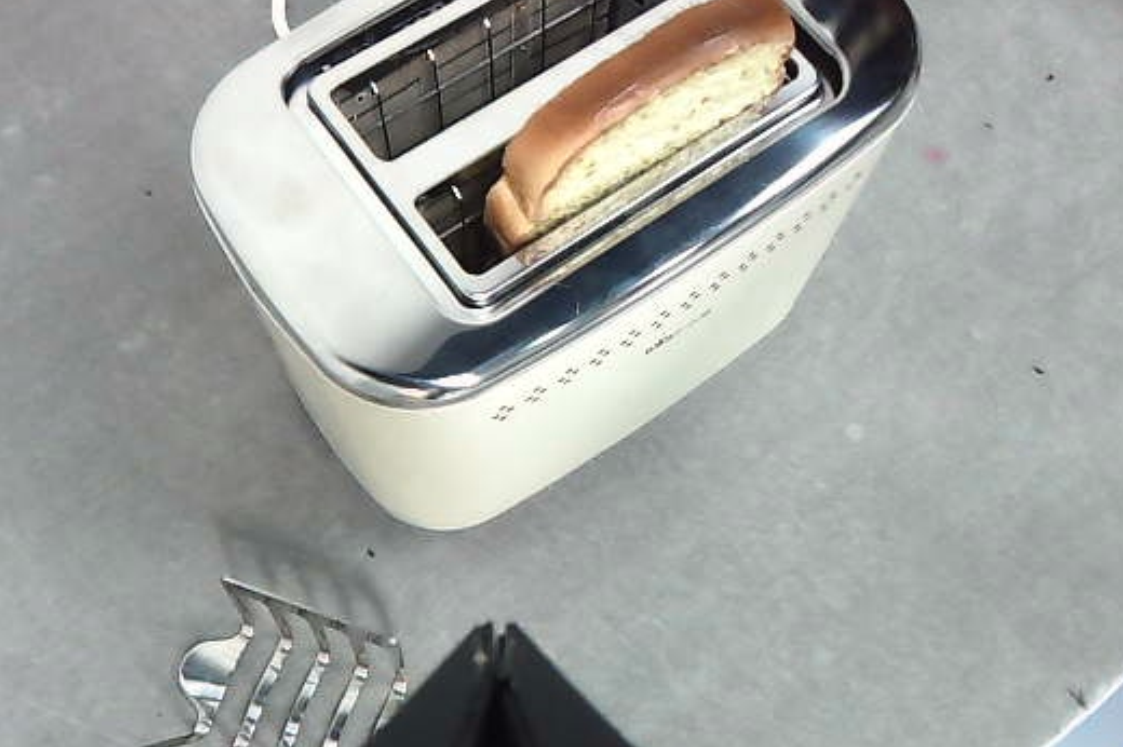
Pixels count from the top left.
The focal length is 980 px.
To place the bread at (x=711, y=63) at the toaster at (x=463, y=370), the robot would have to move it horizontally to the left in the image.
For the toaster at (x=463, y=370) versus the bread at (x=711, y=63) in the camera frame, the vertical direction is down.
